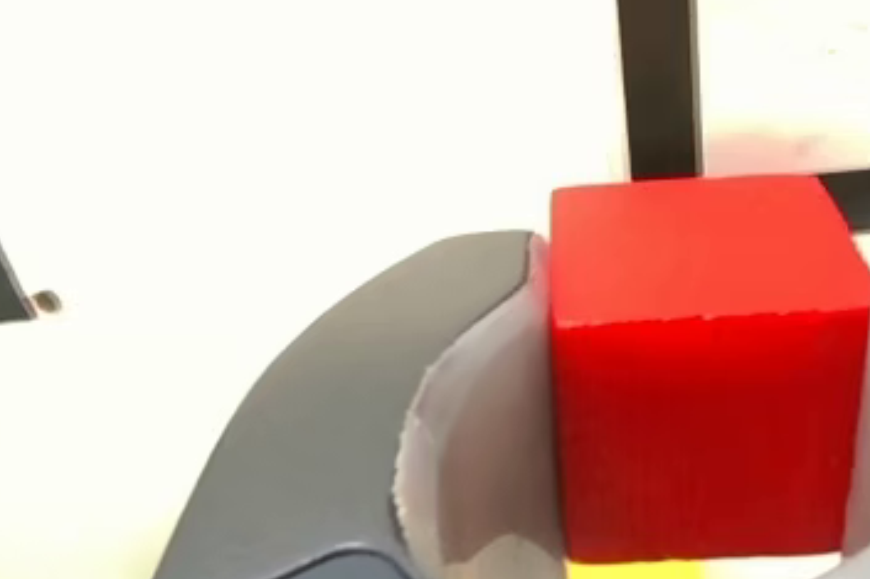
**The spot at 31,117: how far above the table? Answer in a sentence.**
It's 0.000 metres up.

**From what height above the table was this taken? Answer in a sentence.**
The camera is at 0.228 metres.

